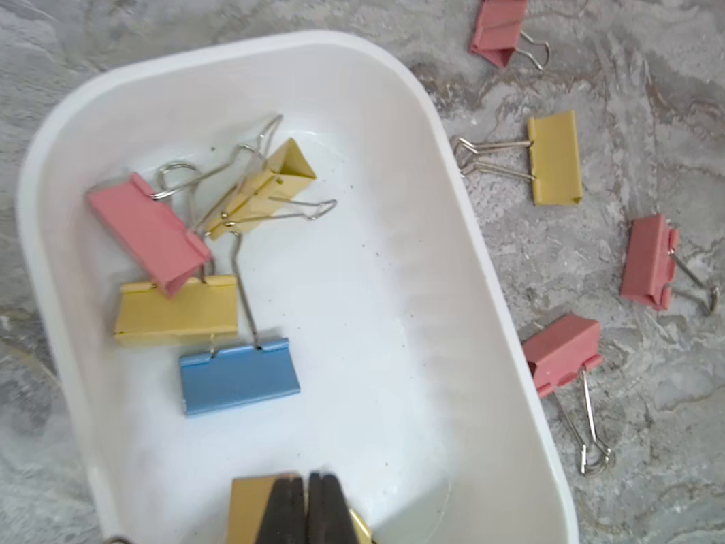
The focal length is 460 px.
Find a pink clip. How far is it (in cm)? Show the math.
Position in the image: (164, 247)
Opposite edges: (114, 186), (190, 276)
Apparent size = sqrt((190 - 114)^2 + (276 - 186)^2) = 118 px
True size: about 4.8 cm
Distance = focal length * true size / apparent size = 460 * 4.8 / 118 = 18.7 cm
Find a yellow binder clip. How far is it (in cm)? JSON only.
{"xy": [555, 139], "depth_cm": 26.6}
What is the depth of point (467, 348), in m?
0.200
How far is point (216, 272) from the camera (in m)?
0.213
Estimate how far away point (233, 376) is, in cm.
19.8
